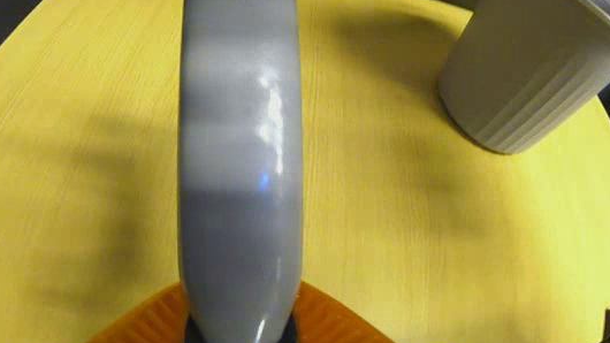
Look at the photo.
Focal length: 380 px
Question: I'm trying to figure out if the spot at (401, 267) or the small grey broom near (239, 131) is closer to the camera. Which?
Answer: The small grey broom near (239, 131)

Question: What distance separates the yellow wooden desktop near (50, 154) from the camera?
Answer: 31.5 cm

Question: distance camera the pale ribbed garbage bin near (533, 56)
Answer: 32.3 cm

